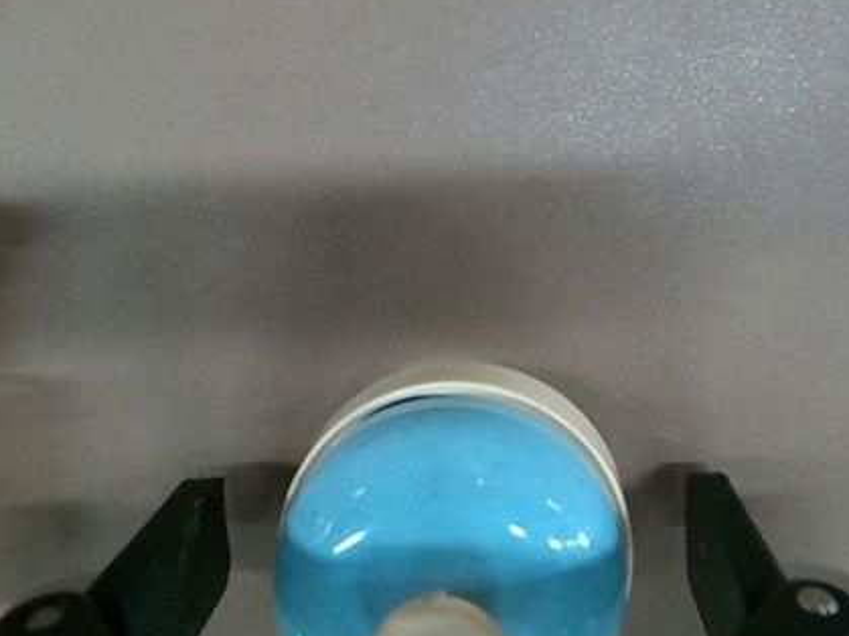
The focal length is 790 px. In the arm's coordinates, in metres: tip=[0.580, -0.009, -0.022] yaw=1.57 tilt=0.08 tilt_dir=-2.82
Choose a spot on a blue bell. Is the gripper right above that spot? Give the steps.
Blue bell: pixel (452, 541)
Where the gripper would land: (455, 491)
Offset right in the picture: about 0.004 m
Offset up in the picture: about 0.011 m (as if seen from straight overhead; perspective puts the point's pixel below the landing spot)
Picture right, in the arm's axes = (cos(yaw), sin(yaw)) = (cos(1.57), sin(1.57)) = (0.001, 1.000)
Picture up, in the arm's axes = (-sin(yaw), cos(yaw)) = (-1.000, 0.001)
Move = offset right * picture right + offset up * picture up = 0.004 * (0.001, 1.000) + 0.011 * (-1.000, 0.001) = (-0.011, 0.004) m
Target = tip + move = (0.580, -0.009) + (-0.011, 0.004) = (0.569, -0.005) m
Length of the move = sqrt((-0.011)^2 + 0.004^2) = 0.012 m
Lined up (within 0.02 m)? 0.012 < 0.02, so yes
